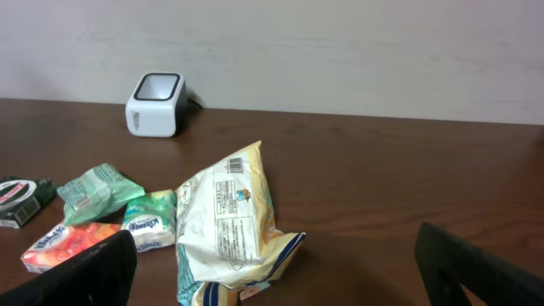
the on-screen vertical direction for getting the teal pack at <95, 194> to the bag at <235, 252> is down
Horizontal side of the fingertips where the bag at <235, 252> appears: left
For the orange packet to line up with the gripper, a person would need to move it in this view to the right.
